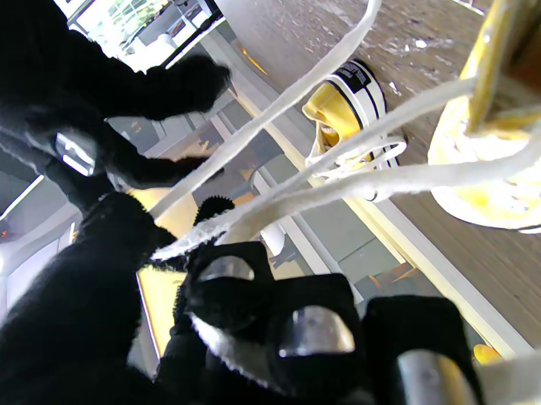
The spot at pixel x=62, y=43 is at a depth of 14 centimetres.
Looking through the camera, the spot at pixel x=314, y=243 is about 57 centimetres away.
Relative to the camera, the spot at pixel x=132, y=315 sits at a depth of 7 centimetres.
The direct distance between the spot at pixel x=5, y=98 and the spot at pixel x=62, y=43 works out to 4 centimetres.
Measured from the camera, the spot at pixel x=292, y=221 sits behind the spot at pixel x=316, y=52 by 22 centimetres.
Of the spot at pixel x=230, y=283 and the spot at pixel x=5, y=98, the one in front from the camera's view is the spot at pixel x=230, y=283.
